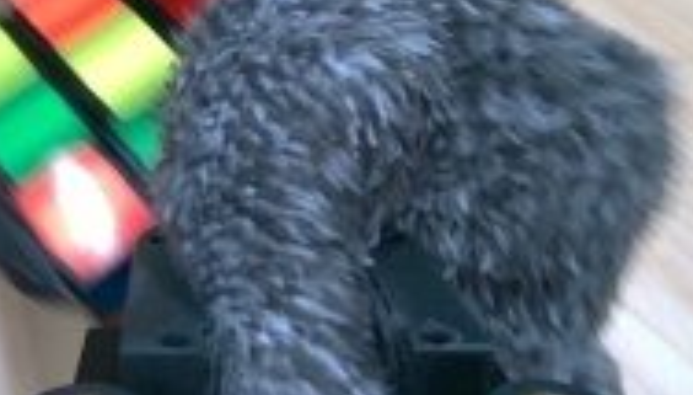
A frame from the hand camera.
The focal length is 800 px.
Q1. Is the spot at pixel (35, 359) nearer the camera than the spot at pixel (186, 256) is?
A1. No.

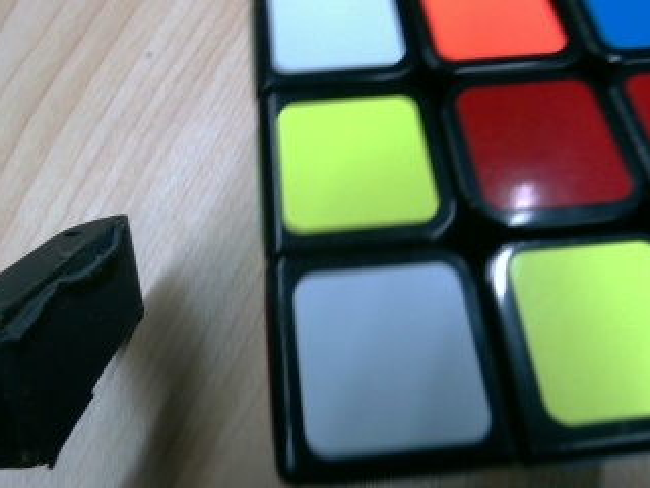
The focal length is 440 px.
Q2. Is the spot at pixel (84, 460) nearer the camera than the spot at pixel (100, 118) is?
A2. Yes.

